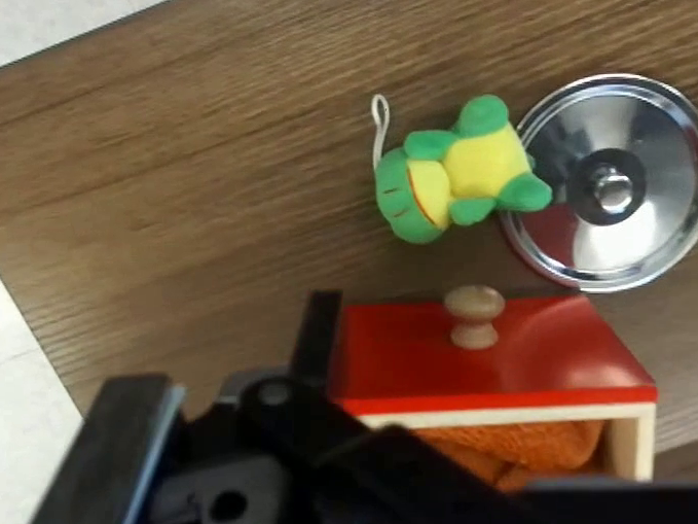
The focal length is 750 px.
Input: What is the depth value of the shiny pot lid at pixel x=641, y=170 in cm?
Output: 31cm
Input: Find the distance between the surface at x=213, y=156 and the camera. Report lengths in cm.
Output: 33cm
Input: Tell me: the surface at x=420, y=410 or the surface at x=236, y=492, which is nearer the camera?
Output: the surface at x=236, y=492
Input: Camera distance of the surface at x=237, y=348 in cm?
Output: 36cm
